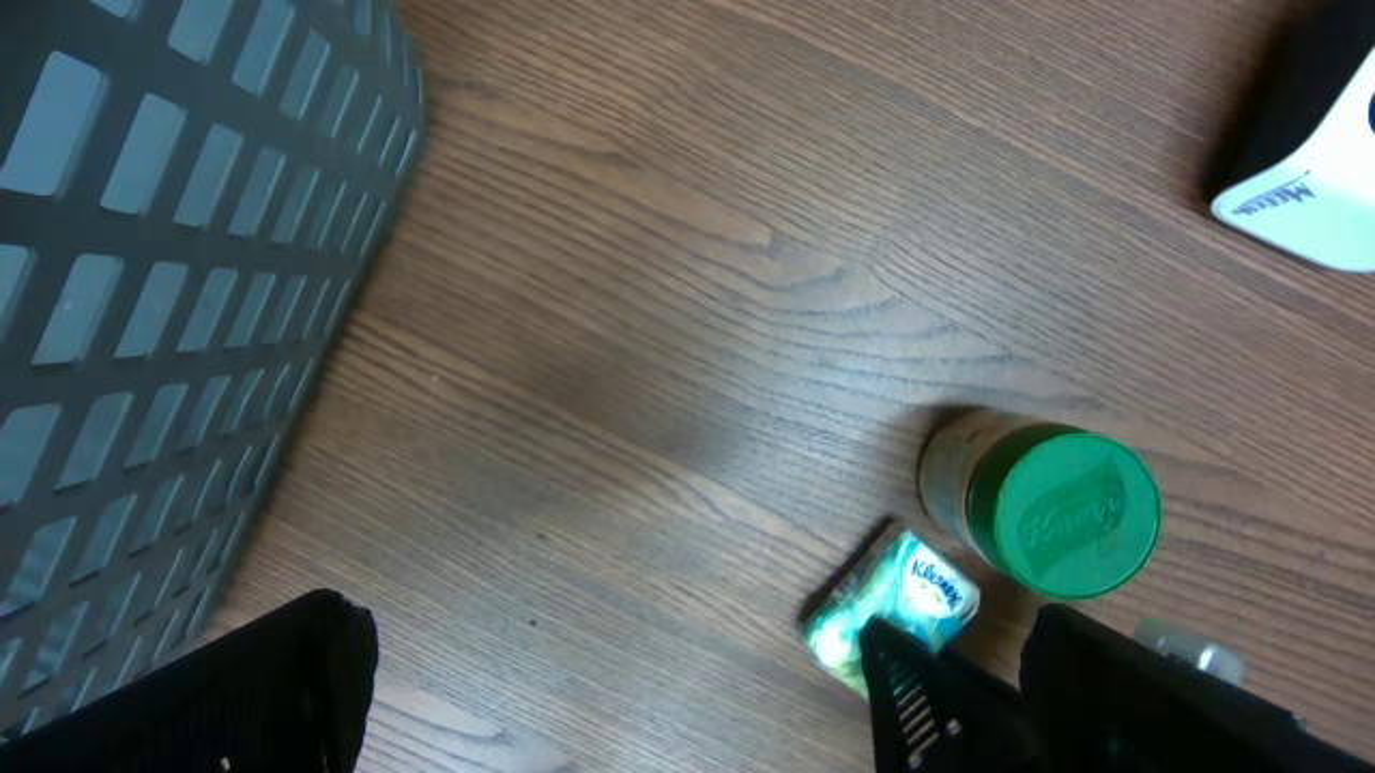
The jar would vanish from the frame earliest under a pan in which direction, left or right? Answer: left
Is the jar neither left of the centre nor in the exact middle of the photo? Answer: yes
Ignoring the half of the frame that the part of the grey plastic lattice basket at pixel <211, 119> is missing from, which half remains to look at, left or right? Answer: left
